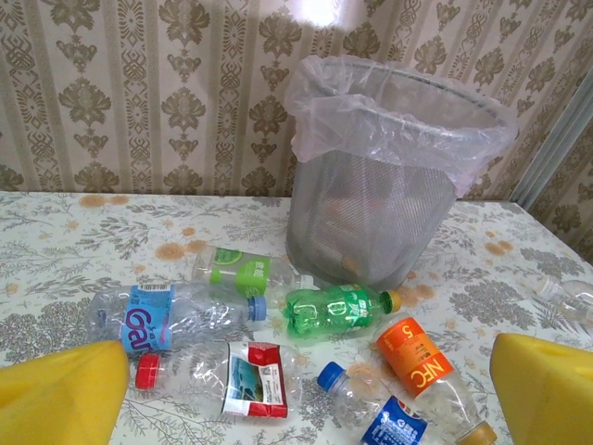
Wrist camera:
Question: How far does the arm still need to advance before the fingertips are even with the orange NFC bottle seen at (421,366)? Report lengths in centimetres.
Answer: 22.4 centimetres from the fingertips.

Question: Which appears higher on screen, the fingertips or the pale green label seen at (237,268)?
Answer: The pale green label seen at (237,268) is higher in the image.

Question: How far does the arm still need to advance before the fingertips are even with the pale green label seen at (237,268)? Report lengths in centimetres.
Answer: 32.5 centimetres from the fingertips.

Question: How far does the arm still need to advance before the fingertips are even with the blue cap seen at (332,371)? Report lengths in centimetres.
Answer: 21.0 centimetres from the fingertips.

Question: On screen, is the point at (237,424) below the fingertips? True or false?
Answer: True.

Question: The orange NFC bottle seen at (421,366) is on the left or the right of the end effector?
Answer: Right, judging by the image.

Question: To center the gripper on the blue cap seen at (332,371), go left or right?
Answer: My answer: right.

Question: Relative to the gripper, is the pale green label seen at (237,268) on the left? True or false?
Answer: True.

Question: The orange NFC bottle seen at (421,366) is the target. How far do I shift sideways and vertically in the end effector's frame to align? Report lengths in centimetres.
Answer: Move 13.4 centimetres right and 25.0 centimetres down.

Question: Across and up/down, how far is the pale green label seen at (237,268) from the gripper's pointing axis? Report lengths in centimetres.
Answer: It's 8.3 centimetres left and 18.5 centimetres down in the gripper's frame.

